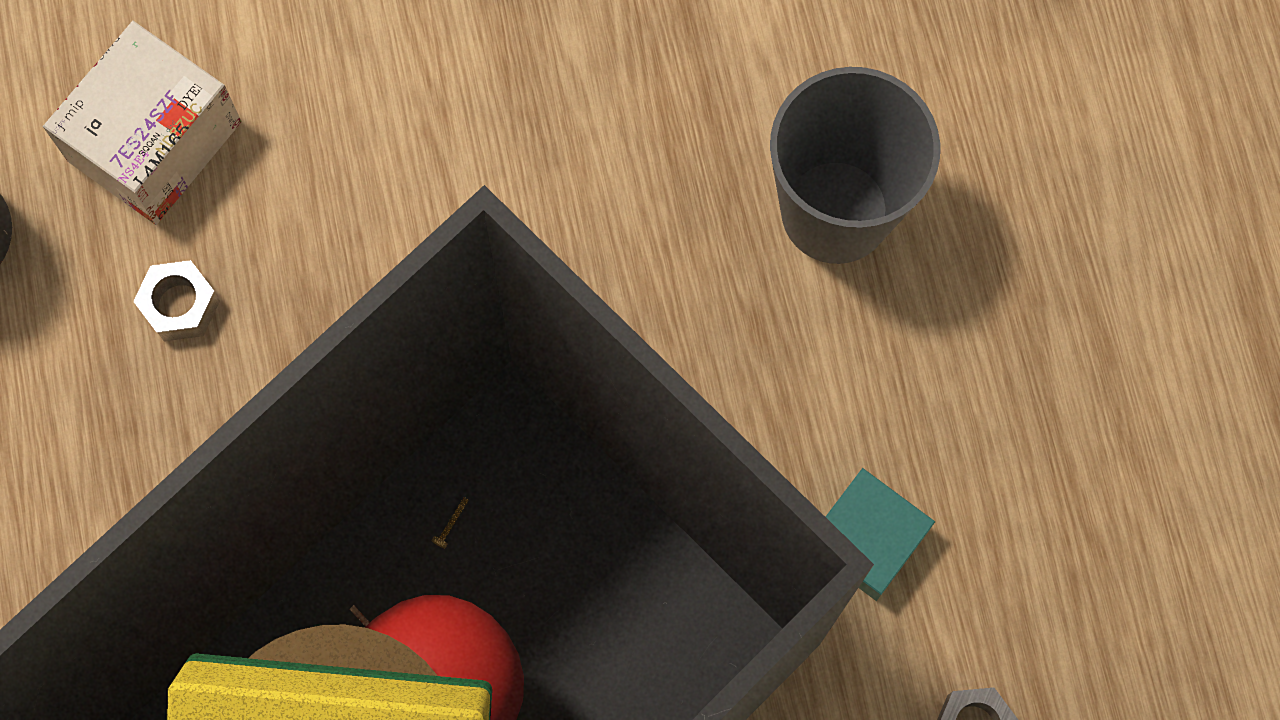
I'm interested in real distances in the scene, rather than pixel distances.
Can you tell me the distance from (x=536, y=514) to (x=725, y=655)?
0.11 m

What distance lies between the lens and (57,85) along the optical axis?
105.4 centimetres

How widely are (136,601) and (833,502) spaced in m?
0.33

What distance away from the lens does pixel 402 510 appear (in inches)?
39.34

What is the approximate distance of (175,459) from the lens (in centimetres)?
100.8

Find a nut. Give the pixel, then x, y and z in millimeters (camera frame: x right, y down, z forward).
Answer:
(166,281), at (-221, -37, 1018)

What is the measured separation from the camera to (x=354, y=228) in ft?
3.40

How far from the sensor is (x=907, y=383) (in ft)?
3.35

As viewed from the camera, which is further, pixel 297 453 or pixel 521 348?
pixel 521 348

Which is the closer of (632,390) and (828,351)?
(632,390)

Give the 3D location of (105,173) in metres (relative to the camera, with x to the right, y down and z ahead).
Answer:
(-0.244, -0.085, 0.998)

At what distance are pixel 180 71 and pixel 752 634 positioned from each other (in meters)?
0.37

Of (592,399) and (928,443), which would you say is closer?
(592,399)

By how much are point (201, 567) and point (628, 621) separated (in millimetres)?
206

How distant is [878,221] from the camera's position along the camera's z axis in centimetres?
94.7

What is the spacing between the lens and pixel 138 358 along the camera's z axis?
3.346 ft

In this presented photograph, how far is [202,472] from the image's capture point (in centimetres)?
78.5

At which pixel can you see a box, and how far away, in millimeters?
(143, 122), 998 millimeters

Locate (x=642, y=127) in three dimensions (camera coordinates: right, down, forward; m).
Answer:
(0.001, -0.112, 1.051)
